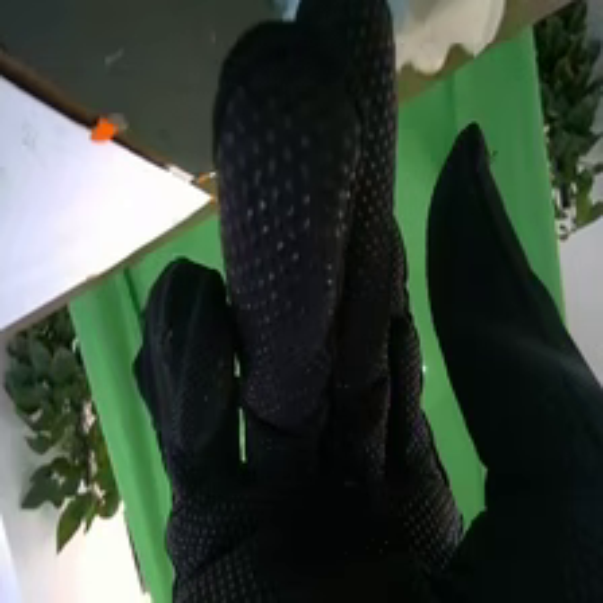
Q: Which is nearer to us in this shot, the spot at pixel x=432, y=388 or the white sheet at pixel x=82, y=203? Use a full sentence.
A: Between the white sheet at pixel x=82, y=203 and the spot at pixel x=432, y=388, the nearer to the camera turns out to be the white sheet at pixel x=82, y=203.
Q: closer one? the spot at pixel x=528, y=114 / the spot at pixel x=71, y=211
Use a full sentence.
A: Of the spot at pixel x=528, y=114 and the spot at pixel x=71, y=211, the lower depth value goes to the spot at pixel x=71, y=211.
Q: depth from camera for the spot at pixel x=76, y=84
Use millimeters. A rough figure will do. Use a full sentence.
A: The spot at pixel x=76, y=84 has a depth from the camera of 123 millimetres.
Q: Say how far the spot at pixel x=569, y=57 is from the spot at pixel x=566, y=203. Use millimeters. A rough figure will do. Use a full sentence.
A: The distance separating the spot at pixel x=569, y=57 and the spot at pixel x=566, y=203 is roughly 602 millimetres.
